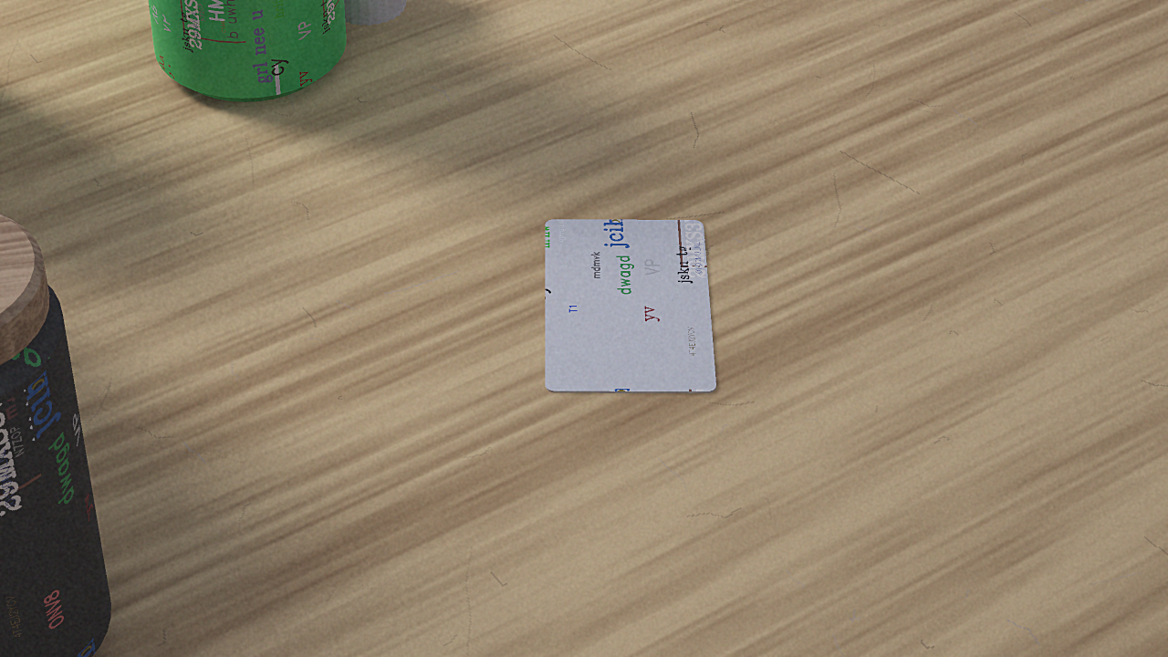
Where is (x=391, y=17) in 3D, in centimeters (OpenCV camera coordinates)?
(-7.3, -11.7, 91.0)

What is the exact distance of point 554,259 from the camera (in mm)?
805

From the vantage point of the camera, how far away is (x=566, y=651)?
677 millimetres

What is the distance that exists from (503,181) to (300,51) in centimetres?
8.9

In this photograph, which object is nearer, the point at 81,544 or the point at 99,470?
the point at 81,544

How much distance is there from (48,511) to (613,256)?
24.9 centimetres

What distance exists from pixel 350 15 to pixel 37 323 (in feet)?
1.109

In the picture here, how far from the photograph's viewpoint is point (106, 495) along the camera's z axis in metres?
0.720

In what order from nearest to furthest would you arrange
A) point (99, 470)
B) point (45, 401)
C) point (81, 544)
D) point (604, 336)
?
1. point (45, 401)
2. point (81, 544)
3. point (99, 470)
4. point (604, 336)

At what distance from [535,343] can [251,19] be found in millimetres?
164

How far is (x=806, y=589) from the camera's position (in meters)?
0.696

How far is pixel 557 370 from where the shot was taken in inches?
30.06

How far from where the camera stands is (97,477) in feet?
2.380

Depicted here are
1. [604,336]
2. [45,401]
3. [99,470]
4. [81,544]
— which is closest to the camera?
[45,401]

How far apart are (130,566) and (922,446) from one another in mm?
242

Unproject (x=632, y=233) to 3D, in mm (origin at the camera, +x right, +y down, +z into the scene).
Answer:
(17, -32, 816)

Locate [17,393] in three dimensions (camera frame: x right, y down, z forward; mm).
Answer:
(-139, 16, 590)

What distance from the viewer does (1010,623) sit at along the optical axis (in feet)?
2.257

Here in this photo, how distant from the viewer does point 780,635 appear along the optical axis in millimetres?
683

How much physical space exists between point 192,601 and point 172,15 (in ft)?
0.815

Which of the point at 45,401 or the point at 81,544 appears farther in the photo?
the point at 81,544

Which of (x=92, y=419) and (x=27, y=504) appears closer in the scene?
(x=27, y=504)

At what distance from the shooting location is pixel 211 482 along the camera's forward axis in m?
0.725
